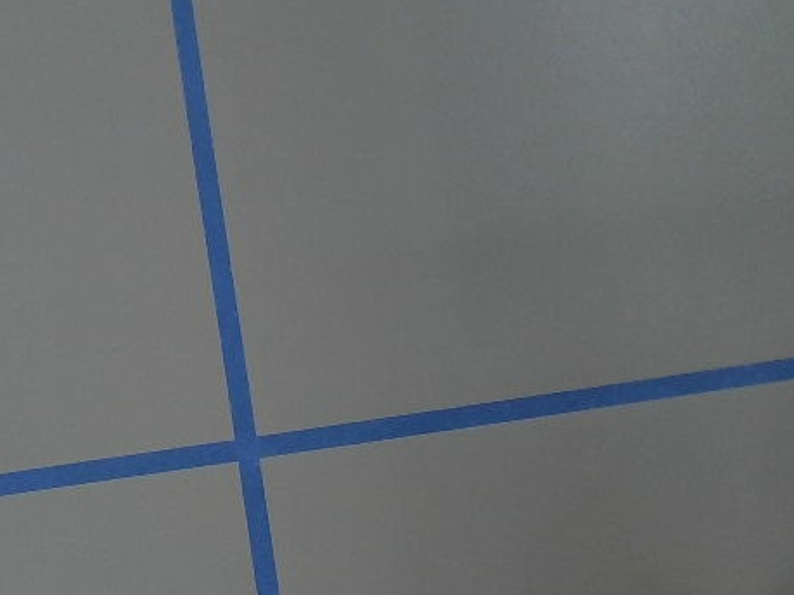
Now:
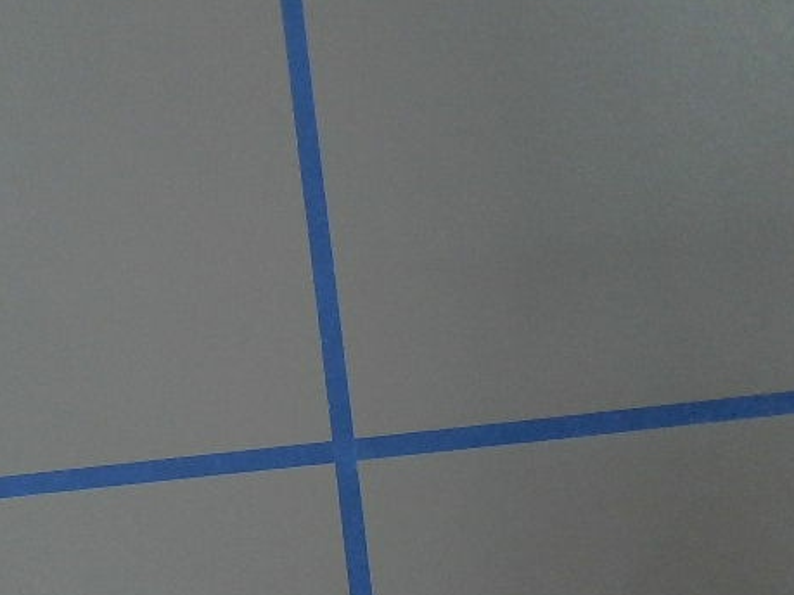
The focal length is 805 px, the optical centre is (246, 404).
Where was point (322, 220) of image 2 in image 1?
[218, 221]
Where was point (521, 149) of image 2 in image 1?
[409, 149]
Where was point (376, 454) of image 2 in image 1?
[278, 450]
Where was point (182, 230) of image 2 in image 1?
[78, 233]
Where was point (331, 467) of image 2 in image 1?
[234, 466]
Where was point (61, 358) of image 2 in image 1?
out of view
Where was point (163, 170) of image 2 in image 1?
[57, 173]
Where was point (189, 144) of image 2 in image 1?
[82, 146]
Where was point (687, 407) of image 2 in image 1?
[574, 395]
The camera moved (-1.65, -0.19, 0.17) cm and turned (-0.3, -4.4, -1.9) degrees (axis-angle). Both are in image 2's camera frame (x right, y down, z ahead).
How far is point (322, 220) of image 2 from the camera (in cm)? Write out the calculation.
In image 1: (218, 221)
Lens distortion: small
Corrected for the turn = (218, 221) rotated by (0.3, 4.4, 1.9) degrees = (286, 217)
Parallax in x = 286 − 322 = -36 px
Pixels from centre = 286 − 246 = 40 px
Depth = (focal length × move right − pixels from centre × move ahead) / parallax = (805 × (-1.65) − 40 × 0.17) / (-36) = (-1328.25 − 6.8) / (-36) = -1335.05 / (-36) = 37.1 cm
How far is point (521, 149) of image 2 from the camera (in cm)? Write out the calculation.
In image 1: (409, 149)
Lens distortion: small
Corrected for the turn = (409, 149) rotated by (0.3, 4.4, 1.9) degrees = (484, 146)
Parallax in x = 484 − 521 = -37 px
Pixels from centre = 484 − 246 = 238 px
Depth = (focal length × move right − pixels from centre × move ahead) / parallax = (805 × (-1.65) − 238 × 0.17) / (-37) = (-1328.25 − 40.46) / (-37) = -1368.71 / (-37) = 37.0 cm
